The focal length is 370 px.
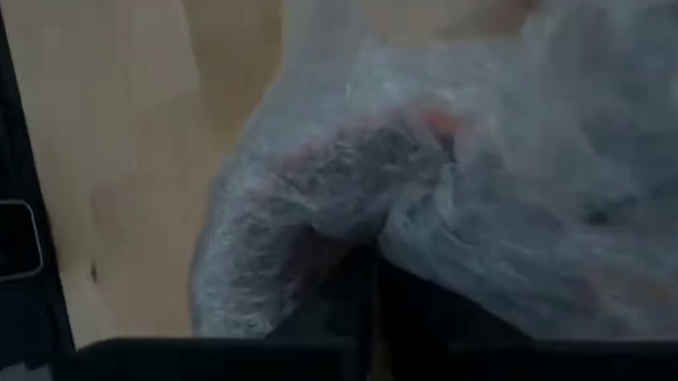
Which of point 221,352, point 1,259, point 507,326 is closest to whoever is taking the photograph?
point 221,352

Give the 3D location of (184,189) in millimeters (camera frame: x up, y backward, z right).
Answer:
(0, -213, -89)

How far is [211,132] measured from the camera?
211 millimetres

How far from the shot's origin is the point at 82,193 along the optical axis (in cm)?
22.2

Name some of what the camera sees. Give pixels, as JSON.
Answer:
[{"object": "covered mug", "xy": [336, 175]}, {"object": "bubble wrap", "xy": [411, 235]}]

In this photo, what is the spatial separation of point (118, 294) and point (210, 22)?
16.8 cm

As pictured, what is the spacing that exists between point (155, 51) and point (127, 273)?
0.434ft

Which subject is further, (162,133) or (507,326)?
(162,133)

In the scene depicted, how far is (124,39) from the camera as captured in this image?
0.222 meters

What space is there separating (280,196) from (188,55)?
0.502 feet

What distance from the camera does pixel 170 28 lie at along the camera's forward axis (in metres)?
0.218

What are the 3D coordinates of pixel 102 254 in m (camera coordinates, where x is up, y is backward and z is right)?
(-0.038, -0.219, -0.141)

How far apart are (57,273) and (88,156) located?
74 mm

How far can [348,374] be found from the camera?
0.035 metres

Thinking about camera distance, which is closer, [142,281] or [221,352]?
[221,352]

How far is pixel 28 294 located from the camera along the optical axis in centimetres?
22.0

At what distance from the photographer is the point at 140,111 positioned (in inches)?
8.60

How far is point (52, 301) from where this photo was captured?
0.731ft
